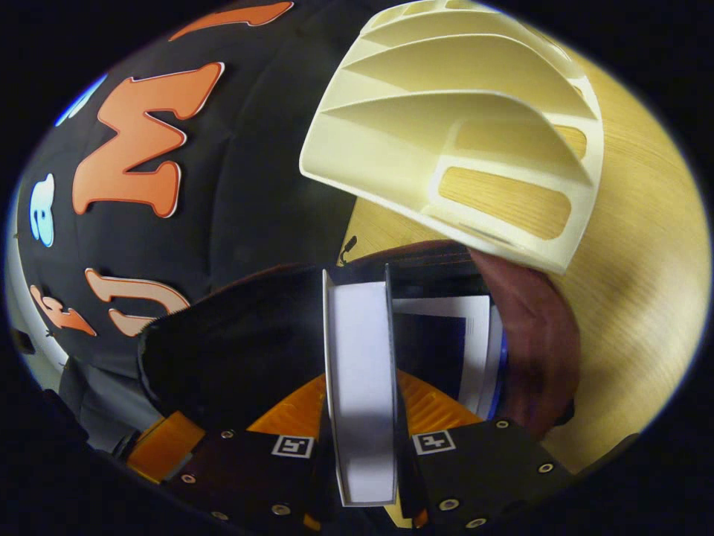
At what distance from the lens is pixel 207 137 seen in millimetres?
300

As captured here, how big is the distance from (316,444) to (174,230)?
479mm

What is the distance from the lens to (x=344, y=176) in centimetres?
25.1

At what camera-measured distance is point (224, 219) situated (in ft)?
1.340

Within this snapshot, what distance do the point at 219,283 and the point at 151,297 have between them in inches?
7.41

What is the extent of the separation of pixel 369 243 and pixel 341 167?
0.241 meters

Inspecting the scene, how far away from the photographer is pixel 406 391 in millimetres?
108

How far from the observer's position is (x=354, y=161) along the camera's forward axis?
0.828 feet

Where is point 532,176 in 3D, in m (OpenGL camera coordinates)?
(0.168, 0.101, -0.168)

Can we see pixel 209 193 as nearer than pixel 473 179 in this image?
No

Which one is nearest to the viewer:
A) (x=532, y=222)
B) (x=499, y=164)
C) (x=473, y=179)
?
(x=532, y=222)

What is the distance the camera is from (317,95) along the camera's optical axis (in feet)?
1.133

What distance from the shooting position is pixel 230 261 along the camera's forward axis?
1.530 ft

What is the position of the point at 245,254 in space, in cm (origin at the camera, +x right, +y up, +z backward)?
(-23.8, 3.3, -47.6)

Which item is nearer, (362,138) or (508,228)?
(508,228)

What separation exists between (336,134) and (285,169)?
0.217 meters

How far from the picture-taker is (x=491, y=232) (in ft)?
0.692

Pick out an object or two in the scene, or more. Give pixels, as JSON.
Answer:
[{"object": "book", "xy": [360, 372]}]
